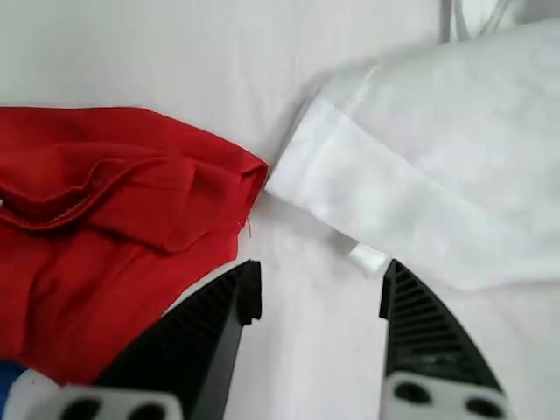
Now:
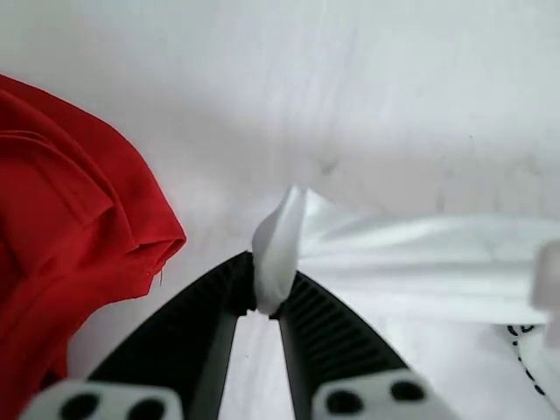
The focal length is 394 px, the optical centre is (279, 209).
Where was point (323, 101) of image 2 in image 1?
[274, 28]
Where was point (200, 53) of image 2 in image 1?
[152, 16]
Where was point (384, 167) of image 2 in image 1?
[349, 77]
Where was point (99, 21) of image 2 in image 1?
[60, 14]
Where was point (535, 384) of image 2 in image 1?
out of view
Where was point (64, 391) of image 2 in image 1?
on the gripper
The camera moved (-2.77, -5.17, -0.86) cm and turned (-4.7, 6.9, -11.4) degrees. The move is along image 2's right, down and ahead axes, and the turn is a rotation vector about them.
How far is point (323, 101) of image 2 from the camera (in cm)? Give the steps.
Match in image 1: (274, 28)
Lens distortion: small
With the camera's turn undone = (274, 28) rotated by (4.7, -6.9, 11.4) degrees = (266, -15)
Shift in y = -15 - 101 = -116 px
Pixels from centre = -15 - 209 = -224 px
Depth = (focal length * move down - pixels from centre * move ahead) / shift = (394 * (-5.17) - (-224) * (-0.86)) / (-116) = (-2036.98 - 192.64) / (-116) = -2229.62 / (-116) = 19.2 cm
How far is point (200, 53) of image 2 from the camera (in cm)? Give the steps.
Match in image 1: (152, 16)
Lens distortion: small
With the camera's turn undone = (152, 16) rotated by (4.7, -6.9, 11.4) degrees = (139, -64)
Shift in y = -64 - 53 = -117 px
Pixels from centre = -64 - 209 = -273 px
Depth = (focal length * move down - pixels from centre * move ahead) / shift = (394 * (-5.17) - (-273) * (-0.86)) / (-117) = (-2036.98 - 234.78) / (-117) = -2271.76 / (-117) = 19.4 cm
